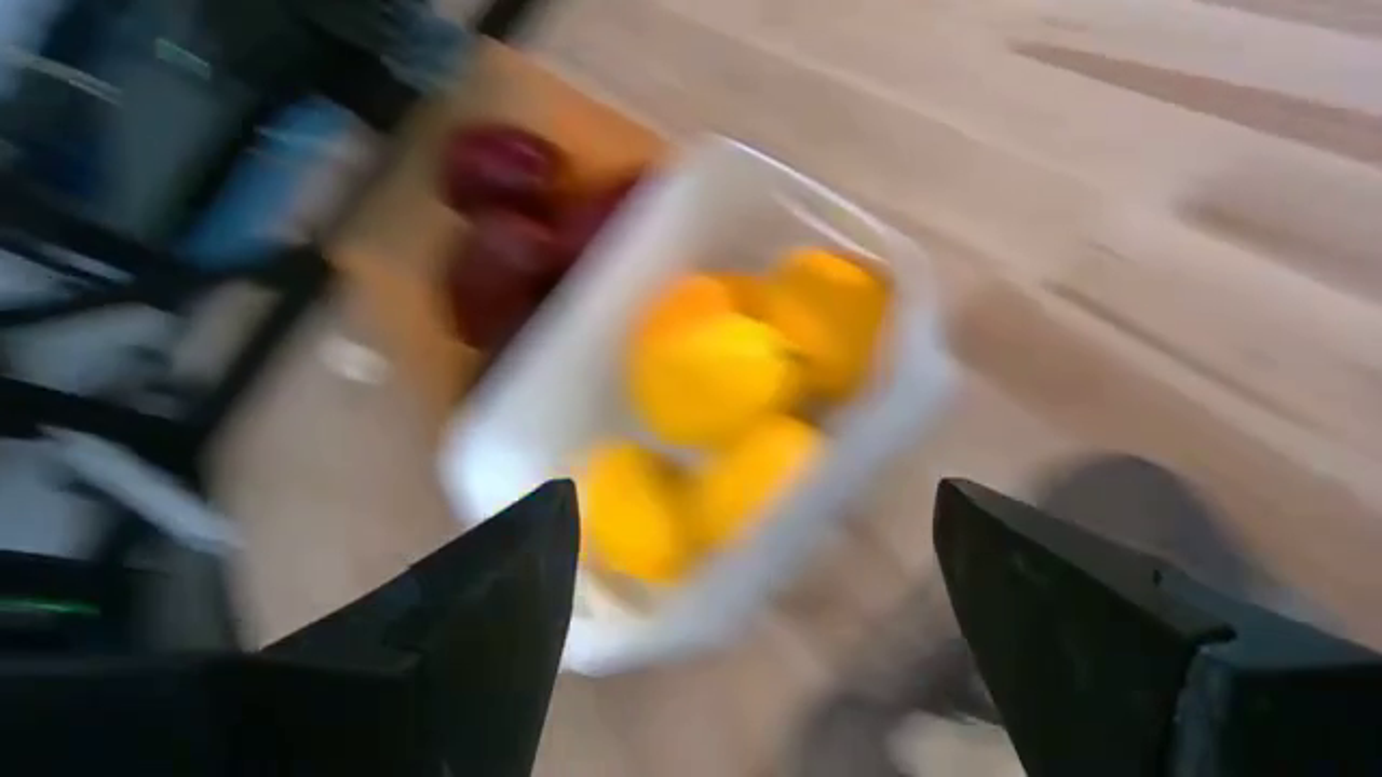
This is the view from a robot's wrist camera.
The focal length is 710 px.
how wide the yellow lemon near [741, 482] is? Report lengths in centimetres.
Approximately 2.8 centimetres
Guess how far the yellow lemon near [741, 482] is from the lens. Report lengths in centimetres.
Approximately 27.2 centimetres
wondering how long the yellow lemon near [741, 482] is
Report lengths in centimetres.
Approximately 6.3 centimetres
